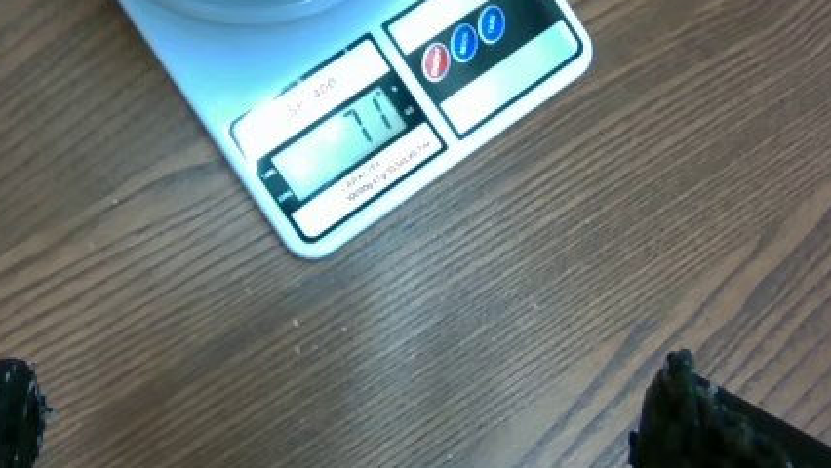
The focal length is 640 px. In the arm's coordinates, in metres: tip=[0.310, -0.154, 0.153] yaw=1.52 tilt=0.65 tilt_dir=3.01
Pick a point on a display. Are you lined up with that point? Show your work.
Display: pixel (342, 141)
Spot straight below the gripper: (324, 332)
Gap right in the image: about 0.005 m
Gap up in the image: about 0.073 m
Image right, in the arm's axes = (cos(yaw), sin(yaw)) = (cos(1.52), sin(1.52)) = (0.051, 0.999)
Image up, in the arm's axes = (-sin(yaw), cos(yaw)) = (-0.999, 0.051)
Move = gap right * image right + gap up * image up = 0.005 * (0.051, 0.999) + 0.073 * (-0.999, 0.051) = (-0.073, 0.009) m
Target = tip + move = (0.310, -0.154) + (-0.073, 0.009) = (0.237, -0.145) m
Length of the move = sqrt((-0.073)^2 + 0.009^2) = 0.074 m
Lined up (within 0.02 m)? 0.074 >= 0.02, so no
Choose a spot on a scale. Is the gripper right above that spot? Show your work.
Scale: pixel (356, 77)
Spot straight below the gripper: (324, 332)
Gap right in the image: about 0.011 m
Gap up in the image: about 0.099 m
Image right, in the arm's axes = (cos(yaw), sin(yaw)) = (cos(1.52), sin(1.52)) = (0.051, 0.999)
Image up, in the arm's axes = (-sin(yaw), cos(yaw)) = (-0.999, 0.051)
Move = gap right * image right + gap up * image up = 0.011 * (0.051, 0.999) + 0.099 * (-0.999, 0.051) = (-0.098, 0.016) m
Target = tip + move = (0.310, -0.154) + (-0.098, 0.016) = (0.212, -0.138) m
Length of the move = sqrt((-0.098)^2 + 0.016^2) = 0.099 m
Lined up (within 0.02 m)? 0.099 >= 0.02, so no
